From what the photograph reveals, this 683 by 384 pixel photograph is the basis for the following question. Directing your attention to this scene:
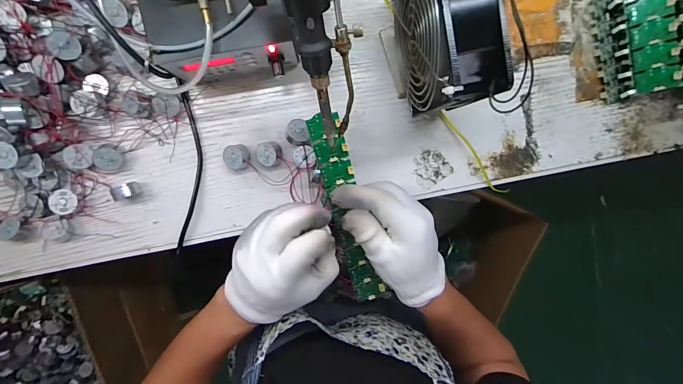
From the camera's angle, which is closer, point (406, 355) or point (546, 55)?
point (406, 355)

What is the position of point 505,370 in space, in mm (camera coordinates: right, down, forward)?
(180, 196, 351)

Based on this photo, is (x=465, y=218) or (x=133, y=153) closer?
(x=133, y=153)

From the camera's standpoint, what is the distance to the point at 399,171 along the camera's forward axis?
34.0 cm

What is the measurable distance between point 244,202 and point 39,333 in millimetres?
440

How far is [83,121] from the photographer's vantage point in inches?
12.02

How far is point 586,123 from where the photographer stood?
344mm

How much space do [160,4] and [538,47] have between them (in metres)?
0.35

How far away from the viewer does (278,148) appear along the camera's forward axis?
0.32 meters

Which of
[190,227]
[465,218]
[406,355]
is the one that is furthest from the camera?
[465,218]

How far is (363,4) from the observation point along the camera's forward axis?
0.33 meters

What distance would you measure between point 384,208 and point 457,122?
0.14 metres

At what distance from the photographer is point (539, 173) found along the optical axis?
347 mm

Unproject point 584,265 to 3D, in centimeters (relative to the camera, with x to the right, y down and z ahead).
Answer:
(88.3, 26.6, 116.7)

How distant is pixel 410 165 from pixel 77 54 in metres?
0.33

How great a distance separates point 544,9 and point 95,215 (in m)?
0.50

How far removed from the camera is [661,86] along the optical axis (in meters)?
0.31

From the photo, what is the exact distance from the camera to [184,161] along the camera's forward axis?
1.059ft

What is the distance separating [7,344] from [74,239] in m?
0.33

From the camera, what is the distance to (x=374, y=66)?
1.082 ft

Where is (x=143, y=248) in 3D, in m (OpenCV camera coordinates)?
(-0.204, 0.059, 0.331)

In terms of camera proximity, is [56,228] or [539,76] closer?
[56,228]

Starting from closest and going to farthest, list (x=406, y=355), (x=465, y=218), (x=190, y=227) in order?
(x=406, y=355) → (x=190, y=227) → (x=465, y=218)
